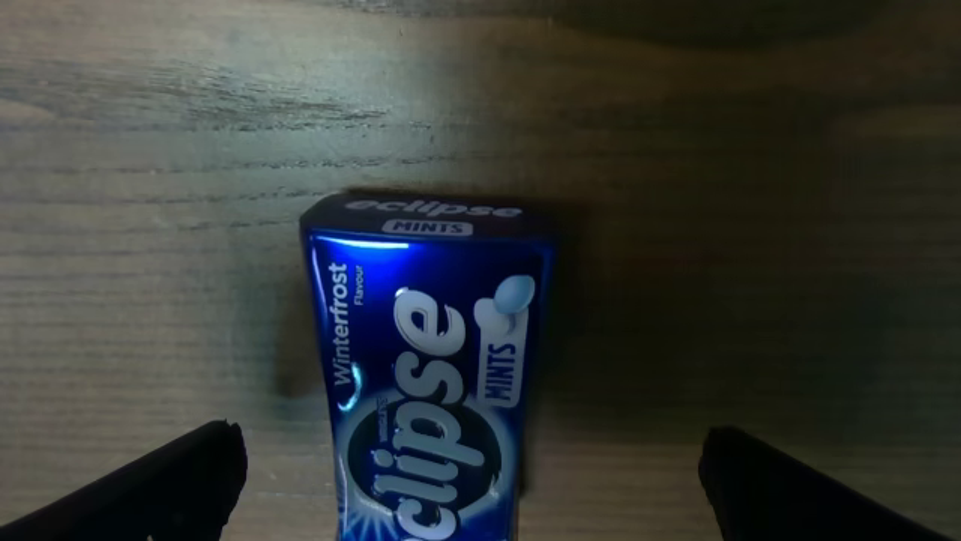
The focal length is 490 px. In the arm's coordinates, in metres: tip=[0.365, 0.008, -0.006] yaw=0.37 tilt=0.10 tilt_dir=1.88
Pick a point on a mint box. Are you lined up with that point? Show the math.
Mint box: at (428, 392)
Where the gripper would land: (479, 426)
Gap right in the picture ≈ -0.008 m
Gap up in the picture ≈ 0.018 m
Picture right, in the arm's axes = (cos(yaw), sin(yaw)) = (cos(0.37), sin(0.37)) = (0.932, 0.362)
Picture up, in the arm's axes = (-sin(yaw), cos(yaw)) = (-0.362, 0.932)
Move = gap right * picture right + gap up * picture up = -0.008 * (0.932, 0.362) + 0.018 * (-0.362, 0.932) = (-0.014, 0.014) m
Goal = tip + move = (0.365, 0.008) + (-0.014, 0.014) = (0.351, 0.022) m
Distance to move = sqrt((-0.014)^2 + 0.014^2) = 0.01980 m
Lined up (within 0.02 m)? 0.01980 < 0.02, so yes
